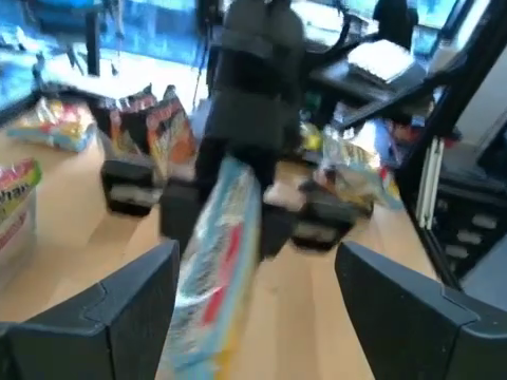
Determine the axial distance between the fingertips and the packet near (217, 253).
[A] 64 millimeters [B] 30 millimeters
[A] 64 millimeters
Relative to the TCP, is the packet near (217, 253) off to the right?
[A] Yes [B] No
[B] No
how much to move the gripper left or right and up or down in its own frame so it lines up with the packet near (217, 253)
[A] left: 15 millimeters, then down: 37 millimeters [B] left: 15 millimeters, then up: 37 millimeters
[A] left: 15 millimeters, then down: 37 millimeters
